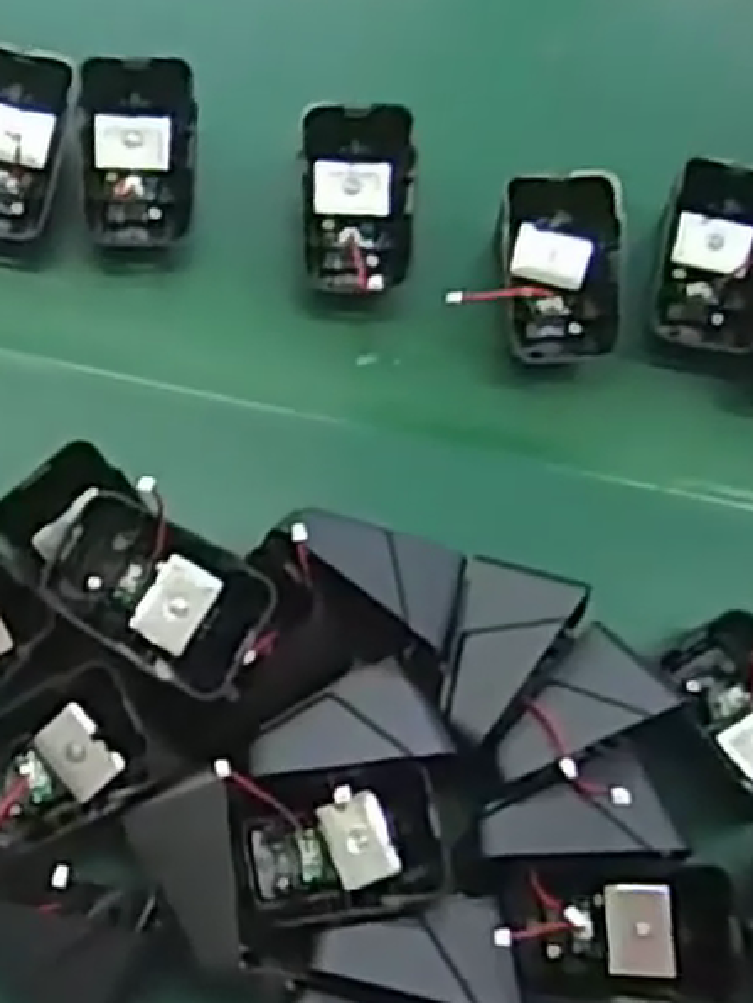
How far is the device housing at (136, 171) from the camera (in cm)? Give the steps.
Endpoints: (131, 58), (131, 260)
True size ≈ 7.7 cm
Size in the image = 260 - 58 = 202 px
Focal length ≈ 1300 px
Depth = focal length × true size / size in the image = 1300 × 7.7 / 202 = 49.6 cm
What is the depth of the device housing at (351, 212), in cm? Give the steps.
Endpoints: (361, 105), (361, 298)
True size ≈ 7.3 cm
Size in the image = 298 - 105 = 193 px
Depth = focal length × true size / size in the image = 1300 × 7.3 / 193 = 49.2 cm
